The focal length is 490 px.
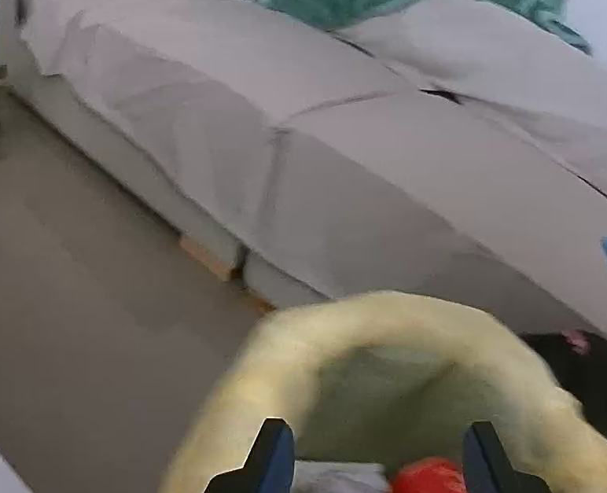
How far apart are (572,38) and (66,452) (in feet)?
4.851

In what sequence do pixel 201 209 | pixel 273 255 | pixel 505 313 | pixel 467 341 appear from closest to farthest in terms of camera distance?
1. pixel 467 341
2. pixel 505 313
3. pixel 273 255
4. pixel 201 209

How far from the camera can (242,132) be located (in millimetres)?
816

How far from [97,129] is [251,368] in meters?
1.047

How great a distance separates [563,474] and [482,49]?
1.132 m

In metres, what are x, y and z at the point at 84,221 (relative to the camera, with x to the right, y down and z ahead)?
(-0.509, -0.068, 1.039)

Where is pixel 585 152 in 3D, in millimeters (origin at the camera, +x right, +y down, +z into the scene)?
(675, -250, 1020)

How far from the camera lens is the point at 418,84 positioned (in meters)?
1.198

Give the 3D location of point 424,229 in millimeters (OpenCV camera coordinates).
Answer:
(173, -26, 675)

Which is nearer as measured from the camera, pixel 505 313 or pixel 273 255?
pixel 505 313

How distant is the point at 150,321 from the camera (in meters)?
0.887

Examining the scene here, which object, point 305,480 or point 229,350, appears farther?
point 229,350

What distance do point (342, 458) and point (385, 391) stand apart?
6.6cm

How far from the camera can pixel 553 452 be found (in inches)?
9.74

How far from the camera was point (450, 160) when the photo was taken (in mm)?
819

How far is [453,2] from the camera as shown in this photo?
1.116m

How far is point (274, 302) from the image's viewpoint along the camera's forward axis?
3.071 ft

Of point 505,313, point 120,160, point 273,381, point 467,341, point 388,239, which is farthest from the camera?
point 120,160

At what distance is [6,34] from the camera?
1.212 meters

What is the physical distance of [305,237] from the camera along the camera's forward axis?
0.811 metres

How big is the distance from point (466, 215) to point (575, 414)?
1.500ft

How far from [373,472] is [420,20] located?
1177mm
